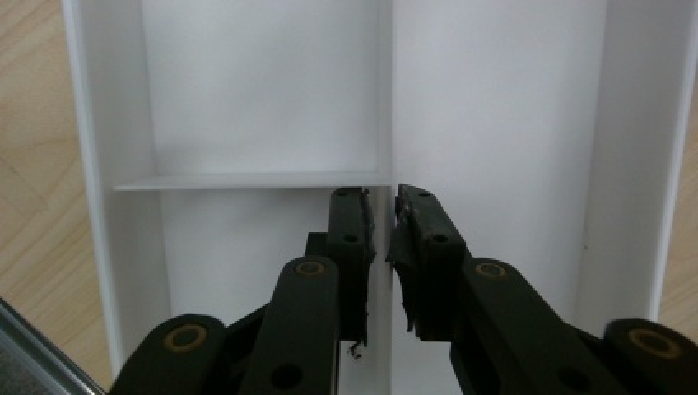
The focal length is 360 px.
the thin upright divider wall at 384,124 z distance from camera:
0.12 m
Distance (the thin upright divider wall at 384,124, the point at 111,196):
0.08 m
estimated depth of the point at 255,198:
0.12 m
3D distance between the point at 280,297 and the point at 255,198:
0.06 m
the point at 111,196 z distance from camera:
0.10 m
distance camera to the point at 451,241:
0.07 m
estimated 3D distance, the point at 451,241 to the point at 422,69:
0.07 m
